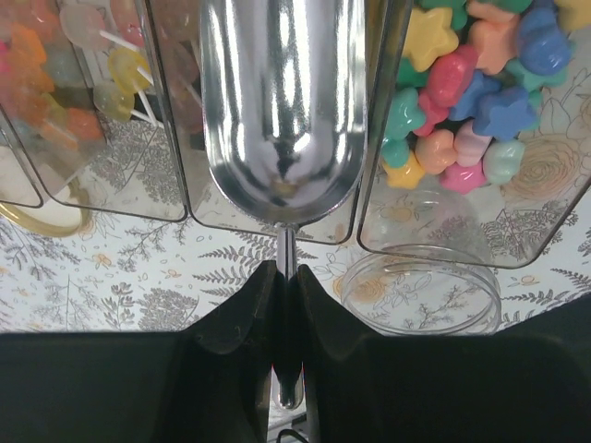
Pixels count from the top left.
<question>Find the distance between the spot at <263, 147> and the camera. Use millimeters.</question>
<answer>110 millimeters, roughly.</answer>
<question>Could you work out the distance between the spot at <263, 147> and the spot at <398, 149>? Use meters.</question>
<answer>Close to 0.090 meters.</answer>
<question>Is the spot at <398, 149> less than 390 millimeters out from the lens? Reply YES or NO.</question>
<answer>YES</answer>
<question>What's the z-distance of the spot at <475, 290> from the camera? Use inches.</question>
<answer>It's 10.4 inches away.</answer>
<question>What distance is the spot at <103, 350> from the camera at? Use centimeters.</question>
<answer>It's about 3.3 centimeters away.</answer>
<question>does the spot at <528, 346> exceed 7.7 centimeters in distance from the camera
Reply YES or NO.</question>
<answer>NO</answer>
